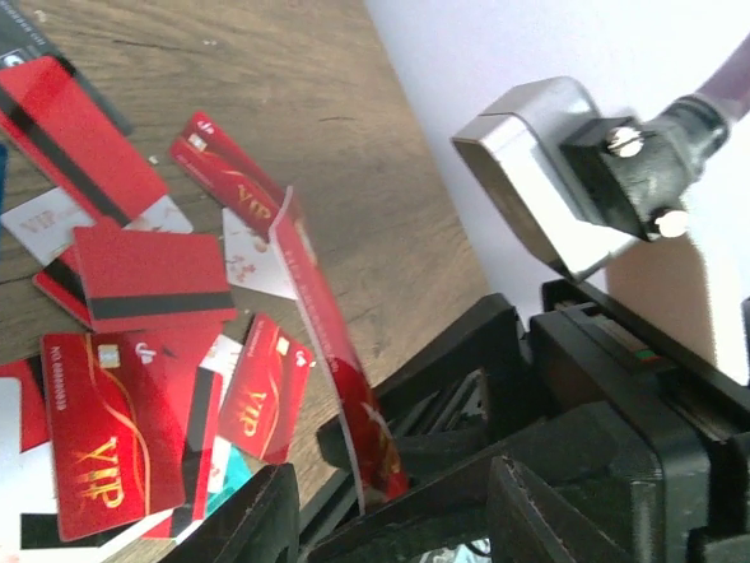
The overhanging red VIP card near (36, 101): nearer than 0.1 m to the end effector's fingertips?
No.

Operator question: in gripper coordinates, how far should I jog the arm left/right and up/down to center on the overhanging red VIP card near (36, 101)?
Left 0.175 m, up 0.063 m.

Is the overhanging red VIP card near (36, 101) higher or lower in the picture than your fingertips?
Higher.

